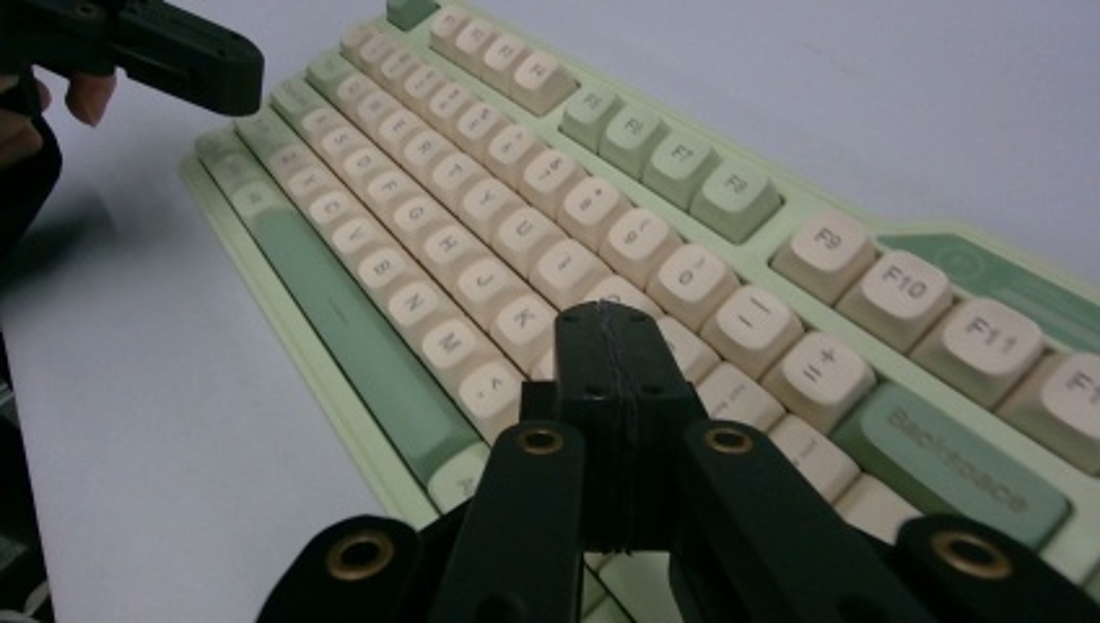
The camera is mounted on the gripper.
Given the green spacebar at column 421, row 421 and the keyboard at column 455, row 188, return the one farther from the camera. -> The keyboard.
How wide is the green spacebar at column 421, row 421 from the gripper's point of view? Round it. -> 2 cm.
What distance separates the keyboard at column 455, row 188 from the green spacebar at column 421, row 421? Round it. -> 8 cm.
